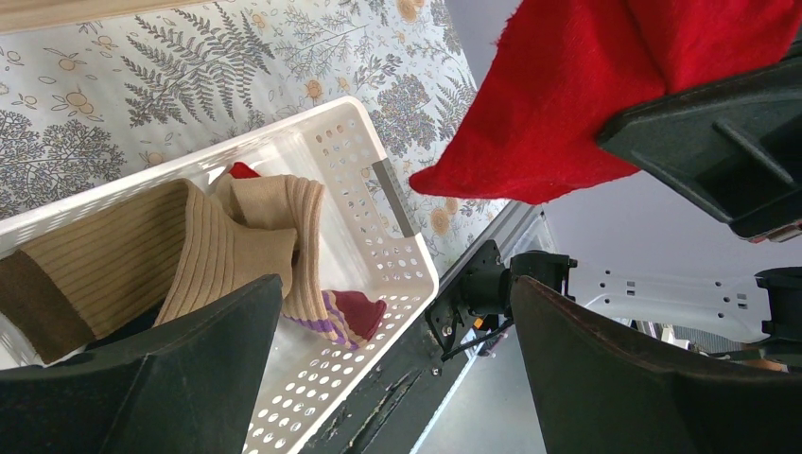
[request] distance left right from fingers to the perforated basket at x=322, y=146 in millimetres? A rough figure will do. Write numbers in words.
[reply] left by seventy-nine millimetres
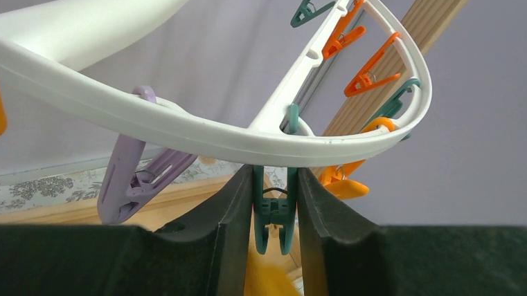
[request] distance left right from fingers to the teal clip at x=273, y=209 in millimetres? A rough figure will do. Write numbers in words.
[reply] left by one millimetre
